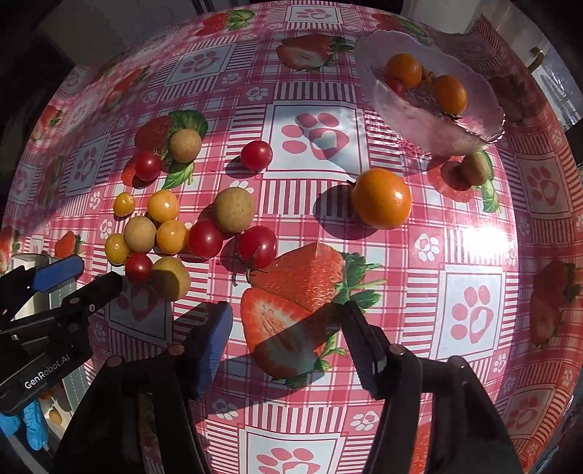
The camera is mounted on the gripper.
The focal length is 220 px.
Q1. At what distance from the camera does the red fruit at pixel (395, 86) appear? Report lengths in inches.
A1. I'd say 5 inches.

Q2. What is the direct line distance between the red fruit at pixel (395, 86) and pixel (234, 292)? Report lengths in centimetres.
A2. Looks like 20 centimetres.

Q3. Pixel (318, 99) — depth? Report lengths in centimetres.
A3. Pixel (318, 99) sits about 15 centimetres away.

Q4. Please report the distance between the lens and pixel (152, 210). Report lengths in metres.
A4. 0.13 metres or so.

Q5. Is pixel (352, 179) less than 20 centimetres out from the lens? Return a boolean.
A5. True

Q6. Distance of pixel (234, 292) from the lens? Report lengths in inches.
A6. That's 5 inches.

